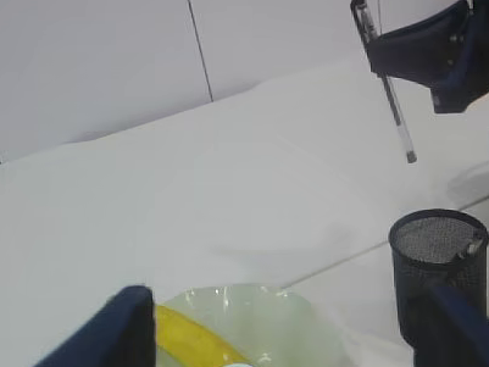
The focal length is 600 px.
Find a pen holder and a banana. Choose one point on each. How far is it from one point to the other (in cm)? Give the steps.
Pen holder: pixel (438, 244), depth ≈ 51.5 cm
Banana: pixel (187, 340), depth ≈ 52.4 cm
Difference across the image ≈ 23.3 cm
Depth difference = 52.4 − 51.5 = 0.9 cm
Straight-line distance = √(difference across the image² + depth difference²) = √(23.3² + 0.9²) = 23.3 cm
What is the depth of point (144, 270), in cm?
70.1
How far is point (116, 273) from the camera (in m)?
0.702
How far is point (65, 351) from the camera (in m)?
0.091
